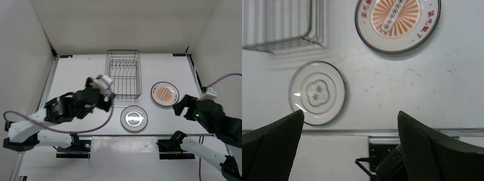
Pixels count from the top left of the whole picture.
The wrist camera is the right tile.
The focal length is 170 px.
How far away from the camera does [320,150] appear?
1.503ft

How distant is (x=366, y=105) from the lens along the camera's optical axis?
1.430ft

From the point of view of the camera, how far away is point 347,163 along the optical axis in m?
0.433

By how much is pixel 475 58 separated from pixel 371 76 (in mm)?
235

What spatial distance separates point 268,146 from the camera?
0.289 feet

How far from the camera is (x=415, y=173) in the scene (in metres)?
0.102

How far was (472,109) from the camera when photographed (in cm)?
36.8

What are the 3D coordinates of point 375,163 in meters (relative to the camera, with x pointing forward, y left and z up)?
(0.414, -0.032, -0.183)

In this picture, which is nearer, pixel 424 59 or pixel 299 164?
pixel 424 59

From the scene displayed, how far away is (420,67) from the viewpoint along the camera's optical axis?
406mm

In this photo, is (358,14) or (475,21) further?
(358,14)

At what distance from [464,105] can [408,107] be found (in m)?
0.118

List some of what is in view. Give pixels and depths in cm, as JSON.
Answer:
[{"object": "grey-flower plate", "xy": [317, 93], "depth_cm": 47.4}, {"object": "rack", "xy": [275, 20], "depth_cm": 54.2}, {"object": "orange-centred plate", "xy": [397, 17], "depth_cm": 42.3}]

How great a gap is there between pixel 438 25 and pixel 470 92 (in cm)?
16.9

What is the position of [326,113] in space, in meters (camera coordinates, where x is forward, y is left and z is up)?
(0.458, 0.099, -0.064)

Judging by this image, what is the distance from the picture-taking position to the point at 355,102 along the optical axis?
44.5cm

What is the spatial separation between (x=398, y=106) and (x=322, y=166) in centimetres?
26.3

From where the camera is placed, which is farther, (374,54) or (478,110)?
(374,54)
